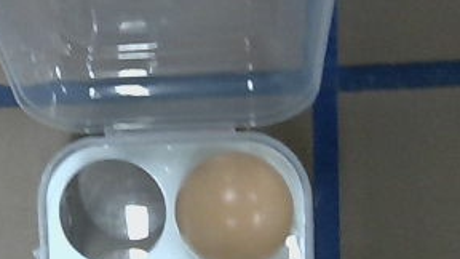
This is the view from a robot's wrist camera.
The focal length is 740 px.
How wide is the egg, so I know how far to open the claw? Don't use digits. four centimetres
